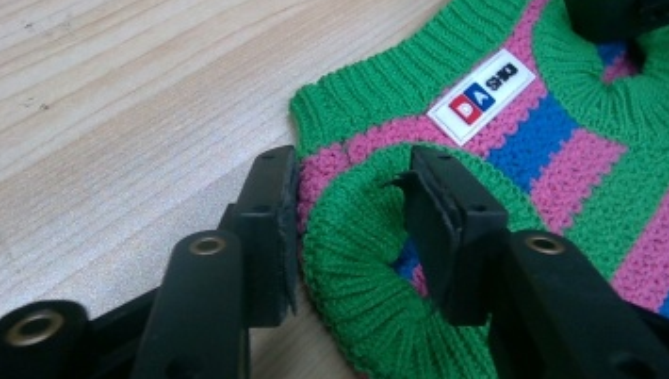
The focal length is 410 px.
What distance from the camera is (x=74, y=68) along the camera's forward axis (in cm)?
11.8

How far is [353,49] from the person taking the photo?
136 millimetres

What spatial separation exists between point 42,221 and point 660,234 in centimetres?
16.3

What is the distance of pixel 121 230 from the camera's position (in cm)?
10.2

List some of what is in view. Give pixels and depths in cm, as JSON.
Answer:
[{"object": "green ribbed armhole", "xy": [349, 264], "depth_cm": 9.1}, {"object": "white label", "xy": [479, 93], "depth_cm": 12.5}]

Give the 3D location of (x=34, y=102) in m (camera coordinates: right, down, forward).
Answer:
(-0.085, -0.025, 0.112)

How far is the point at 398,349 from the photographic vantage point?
8.6 cm

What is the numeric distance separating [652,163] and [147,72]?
0.510 feet

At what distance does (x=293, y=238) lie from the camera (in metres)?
0.086

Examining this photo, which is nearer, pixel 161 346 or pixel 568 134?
pixel 161 346

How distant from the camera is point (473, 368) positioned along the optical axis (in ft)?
0.278

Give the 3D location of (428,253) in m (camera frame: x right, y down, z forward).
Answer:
(0.019, 0.013, 0.084)

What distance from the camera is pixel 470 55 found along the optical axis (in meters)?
0.131

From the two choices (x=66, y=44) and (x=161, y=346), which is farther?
(x=66, y=44)

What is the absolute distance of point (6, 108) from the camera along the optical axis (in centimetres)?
11.0

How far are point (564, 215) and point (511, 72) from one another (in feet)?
0.165

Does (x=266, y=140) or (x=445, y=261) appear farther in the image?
(x=266, y=140)

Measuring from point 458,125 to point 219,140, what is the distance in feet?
0.225
